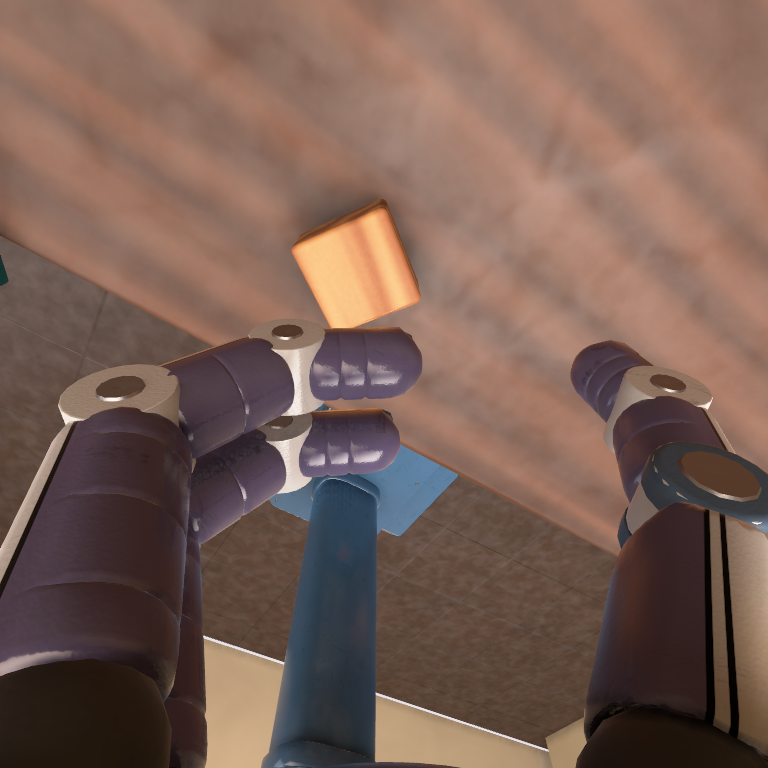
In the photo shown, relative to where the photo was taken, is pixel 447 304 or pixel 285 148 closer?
pixel 285 148

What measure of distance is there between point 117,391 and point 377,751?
2629 millimetres

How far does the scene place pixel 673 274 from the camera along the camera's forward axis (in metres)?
0.251

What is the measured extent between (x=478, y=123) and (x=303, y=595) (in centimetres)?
86.3

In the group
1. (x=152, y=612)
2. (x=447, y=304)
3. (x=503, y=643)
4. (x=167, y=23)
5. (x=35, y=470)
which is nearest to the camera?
(x=152, y=612)

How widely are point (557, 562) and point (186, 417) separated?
1.941 m

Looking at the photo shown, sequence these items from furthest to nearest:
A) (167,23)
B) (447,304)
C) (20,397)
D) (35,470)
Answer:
(35,470) → (20,397) → (447,304) → (167,23)

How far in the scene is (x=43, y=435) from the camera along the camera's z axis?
4.740 feet

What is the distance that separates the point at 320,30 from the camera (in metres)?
0.196

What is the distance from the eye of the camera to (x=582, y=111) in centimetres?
21.2

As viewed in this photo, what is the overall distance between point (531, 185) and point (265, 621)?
2146mm

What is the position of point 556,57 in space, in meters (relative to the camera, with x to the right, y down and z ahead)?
(0.076, -0.144, 0.201)

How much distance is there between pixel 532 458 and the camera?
0.320 m

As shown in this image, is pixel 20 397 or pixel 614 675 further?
pixel 20 397

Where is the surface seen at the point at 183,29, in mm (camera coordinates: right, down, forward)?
(-86, -152, 196)

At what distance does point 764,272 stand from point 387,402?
0.734ft

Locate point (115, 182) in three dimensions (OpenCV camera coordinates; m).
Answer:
(-0.134, -0.101, 0.228)

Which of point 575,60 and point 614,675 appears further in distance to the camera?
point 575,60

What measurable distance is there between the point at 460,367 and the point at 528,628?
2093 mm

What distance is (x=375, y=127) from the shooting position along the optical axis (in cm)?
21.5

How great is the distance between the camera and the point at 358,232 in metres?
0.213

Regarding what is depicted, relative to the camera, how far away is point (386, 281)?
8.87 inches

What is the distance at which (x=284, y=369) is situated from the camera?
0.091 m
